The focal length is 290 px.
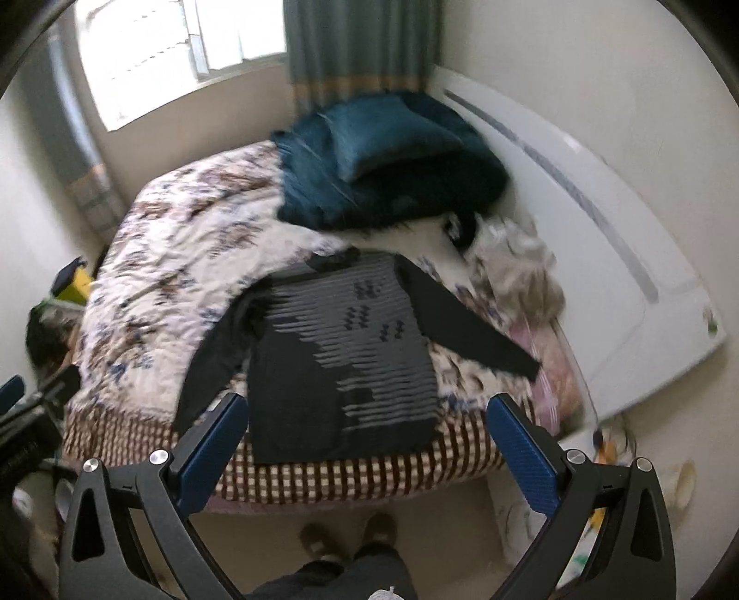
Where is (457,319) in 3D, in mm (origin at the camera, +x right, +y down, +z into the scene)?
(215, 16, 659)

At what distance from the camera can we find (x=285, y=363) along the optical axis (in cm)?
59.7

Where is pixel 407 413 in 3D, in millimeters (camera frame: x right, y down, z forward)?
(77, 197, 530)

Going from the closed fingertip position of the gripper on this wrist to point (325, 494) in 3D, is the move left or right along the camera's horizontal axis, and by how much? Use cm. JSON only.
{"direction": "left", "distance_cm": 7.9}

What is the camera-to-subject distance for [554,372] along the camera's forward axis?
0.571 metres

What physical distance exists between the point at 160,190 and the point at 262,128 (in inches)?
29.91

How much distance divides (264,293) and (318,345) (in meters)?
0.222

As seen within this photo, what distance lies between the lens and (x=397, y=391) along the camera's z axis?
0.558 metres

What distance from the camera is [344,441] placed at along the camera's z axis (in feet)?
1.628

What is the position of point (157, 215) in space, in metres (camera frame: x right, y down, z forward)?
(-0.973, -0.448, 0.999)

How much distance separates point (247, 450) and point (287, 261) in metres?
0.526

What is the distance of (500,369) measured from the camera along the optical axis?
1.928 ft

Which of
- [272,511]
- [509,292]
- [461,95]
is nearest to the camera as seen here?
[272,511]

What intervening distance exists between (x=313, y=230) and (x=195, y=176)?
90.7cm

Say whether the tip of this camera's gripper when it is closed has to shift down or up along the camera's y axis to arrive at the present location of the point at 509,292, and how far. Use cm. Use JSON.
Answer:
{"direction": "up", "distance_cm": 8.9}

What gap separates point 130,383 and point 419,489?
74.7 centimetres

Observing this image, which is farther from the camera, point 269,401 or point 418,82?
point 418,82

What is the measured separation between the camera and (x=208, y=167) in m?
1.214

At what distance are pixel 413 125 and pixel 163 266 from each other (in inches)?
37.76

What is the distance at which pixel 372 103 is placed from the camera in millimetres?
949

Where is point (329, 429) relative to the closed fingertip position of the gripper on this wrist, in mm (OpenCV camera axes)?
(-74, 188, 382)

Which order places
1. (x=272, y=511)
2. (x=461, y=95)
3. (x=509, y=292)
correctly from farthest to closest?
(x=461, y=95)
(x=509, y=292)
(x=272, y=511)

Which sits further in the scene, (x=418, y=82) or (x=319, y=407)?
(x=418, y=82)

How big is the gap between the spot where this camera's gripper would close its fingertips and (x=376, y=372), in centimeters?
46.6

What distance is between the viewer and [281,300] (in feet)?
2.310

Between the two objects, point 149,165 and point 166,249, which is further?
point 149,165

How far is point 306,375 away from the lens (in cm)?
58.2
